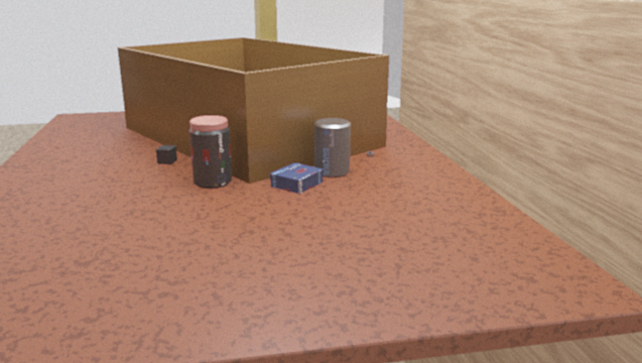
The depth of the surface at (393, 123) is 158.9 cm.
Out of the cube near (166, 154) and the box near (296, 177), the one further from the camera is the cube.
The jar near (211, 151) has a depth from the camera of 106.2 cm.
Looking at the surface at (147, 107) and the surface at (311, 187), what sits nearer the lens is the surface at (311, 187).
